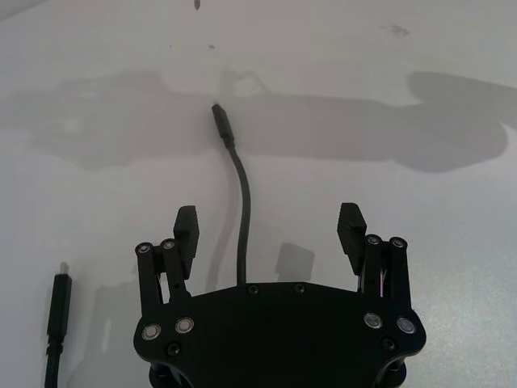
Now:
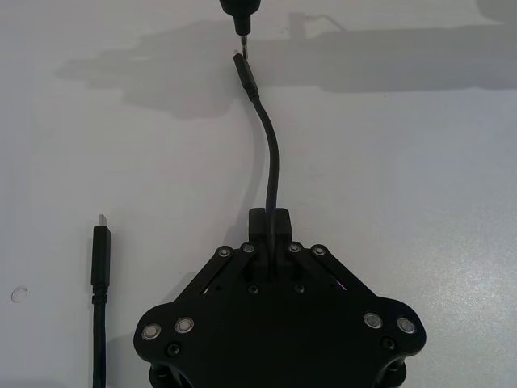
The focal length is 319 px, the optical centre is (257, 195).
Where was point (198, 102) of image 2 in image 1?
[170, 150]
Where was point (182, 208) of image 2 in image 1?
hidden
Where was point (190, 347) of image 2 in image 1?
on the gripper
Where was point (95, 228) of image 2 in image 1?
[56, 276]
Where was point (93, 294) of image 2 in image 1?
[48, 345]
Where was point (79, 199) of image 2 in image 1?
[43, 245]
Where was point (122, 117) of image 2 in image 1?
[94, 163]
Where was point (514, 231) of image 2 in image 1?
[460, 288]
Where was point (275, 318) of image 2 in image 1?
on the gripper
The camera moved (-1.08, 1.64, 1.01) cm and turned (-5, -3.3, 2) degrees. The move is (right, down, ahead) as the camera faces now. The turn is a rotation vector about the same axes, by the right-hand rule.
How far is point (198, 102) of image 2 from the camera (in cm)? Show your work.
In image 1: (170, 150)
Lens distortion: small
With the camera's turn undone = (170, 150) rotated by (5, 3.3, -2) degrees = (186, 125)
Parallax in y = 125 - 102 = 23 px
Pixels from centre = 125 - 195 = -70 px
Depth = (focal length * move down - pixels from centre * move ahead) / parallax = (319 * 1.64 - (-70) * 1.01) / 23 = (523.16 - (-70.7)) / 23 = 593.86 / 23 = 25.8 cm
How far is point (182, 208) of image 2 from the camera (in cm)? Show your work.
In image 1: hidden, so can't triangulate
Depth ≈ 20.5 cm
